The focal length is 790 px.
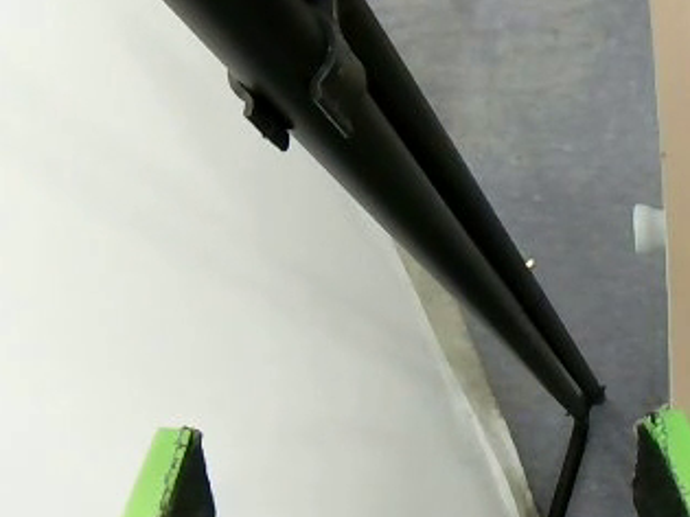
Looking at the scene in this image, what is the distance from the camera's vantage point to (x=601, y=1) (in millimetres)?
1404

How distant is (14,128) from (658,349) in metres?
1.044

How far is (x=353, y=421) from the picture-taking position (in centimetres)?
76.0

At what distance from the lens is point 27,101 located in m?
0.482

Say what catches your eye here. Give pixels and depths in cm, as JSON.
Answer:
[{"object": "black stand pole", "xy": [316, 51], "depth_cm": 19.6}]

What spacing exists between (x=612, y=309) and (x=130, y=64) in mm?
875

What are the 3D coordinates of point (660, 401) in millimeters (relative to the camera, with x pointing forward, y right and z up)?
(1171, 490, -232)

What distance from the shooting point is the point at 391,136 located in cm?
26.0

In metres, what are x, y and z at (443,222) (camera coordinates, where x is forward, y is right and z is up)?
(0.331, 0.041, 0.015)

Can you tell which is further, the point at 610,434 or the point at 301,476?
the point at 610,434

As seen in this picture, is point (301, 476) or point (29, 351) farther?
point (301, 476)

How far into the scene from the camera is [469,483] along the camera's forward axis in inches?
39.94

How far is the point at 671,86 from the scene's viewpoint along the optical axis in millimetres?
407

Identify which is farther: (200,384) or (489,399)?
(489,399)

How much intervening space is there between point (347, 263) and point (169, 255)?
1.536 ft

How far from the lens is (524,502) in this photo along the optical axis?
3.813 feet

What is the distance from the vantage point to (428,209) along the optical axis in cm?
31.1

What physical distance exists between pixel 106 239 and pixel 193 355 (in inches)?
3.95
